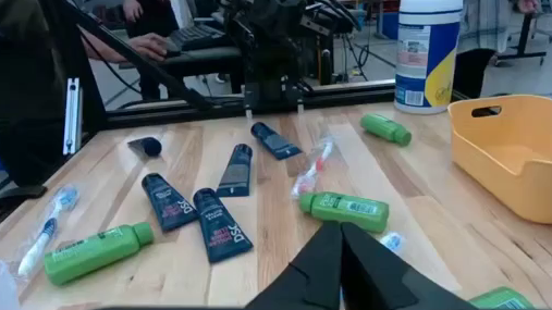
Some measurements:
**Quick one: depth of the green bottle at <82, 257>, in inches?**
13.3 inches

**will need to grip the green bottle at <82, 257>, how wide is it
Give it in inches.**
1.2 inches

